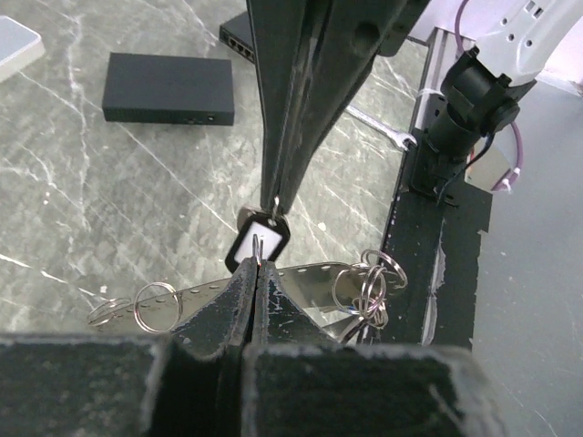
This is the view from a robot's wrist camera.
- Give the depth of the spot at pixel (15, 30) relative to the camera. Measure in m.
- ~0.495 metres
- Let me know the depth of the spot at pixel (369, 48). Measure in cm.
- ~11.8 centimetres
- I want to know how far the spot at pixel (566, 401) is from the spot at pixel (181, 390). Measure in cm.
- ~50.8 centimetres
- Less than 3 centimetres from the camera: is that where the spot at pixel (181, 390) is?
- nope
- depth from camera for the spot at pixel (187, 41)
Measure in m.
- ~0.579 metres
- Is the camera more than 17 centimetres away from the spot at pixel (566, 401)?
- yep
